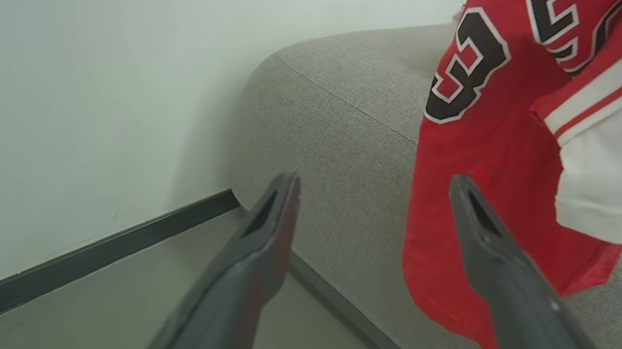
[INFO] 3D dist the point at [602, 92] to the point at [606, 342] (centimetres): 23.8
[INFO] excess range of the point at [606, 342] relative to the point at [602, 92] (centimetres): 12.2
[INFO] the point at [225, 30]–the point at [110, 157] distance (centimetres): 21.3
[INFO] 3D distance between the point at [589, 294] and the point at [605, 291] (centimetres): 1.2
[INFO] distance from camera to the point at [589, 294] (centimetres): 26.8
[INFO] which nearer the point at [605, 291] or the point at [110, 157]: point at [605, 291]
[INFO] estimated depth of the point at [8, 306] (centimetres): 49.6
